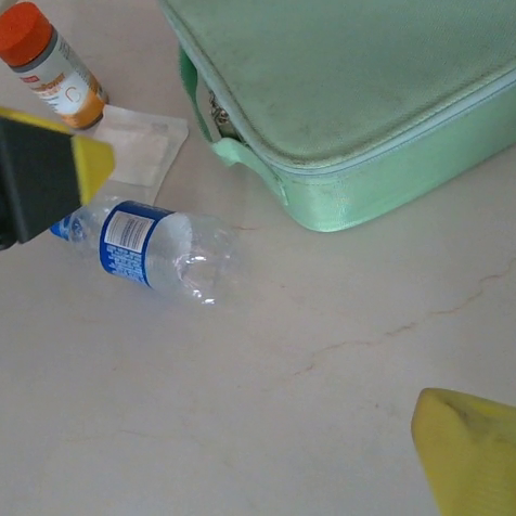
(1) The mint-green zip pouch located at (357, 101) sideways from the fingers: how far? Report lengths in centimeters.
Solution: Right: 8.2 cm
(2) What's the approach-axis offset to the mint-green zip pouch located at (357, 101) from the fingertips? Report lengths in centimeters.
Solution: About 16.9 cm
